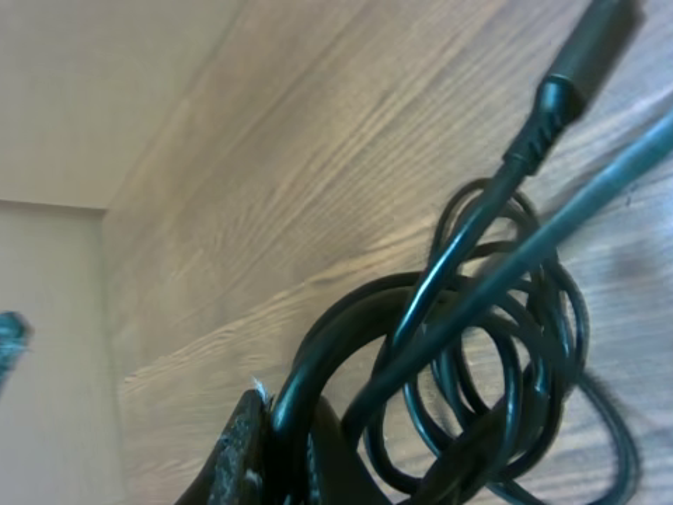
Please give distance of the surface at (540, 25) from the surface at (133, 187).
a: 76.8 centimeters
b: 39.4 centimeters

a

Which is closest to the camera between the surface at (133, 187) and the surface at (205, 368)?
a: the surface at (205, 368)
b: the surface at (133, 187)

a

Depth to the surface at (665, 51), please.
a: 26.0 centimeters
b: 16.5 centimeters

a

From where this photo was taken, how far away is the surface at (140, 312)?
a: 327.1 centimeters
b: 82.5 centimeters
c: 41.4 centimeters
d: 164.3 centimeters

b

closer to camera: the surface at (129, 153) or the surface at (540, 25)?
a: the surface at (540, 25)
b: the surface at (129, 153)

a

